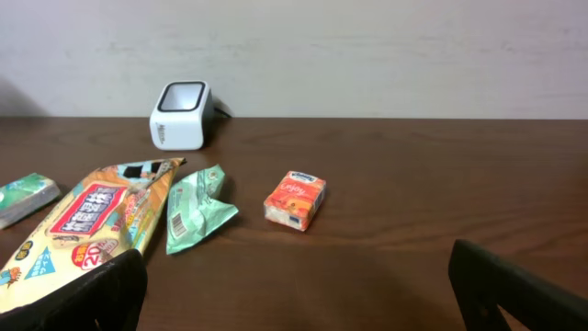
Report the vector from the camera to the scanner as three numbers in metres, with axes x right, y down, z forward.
(-0.177, -0.080, 0.479)
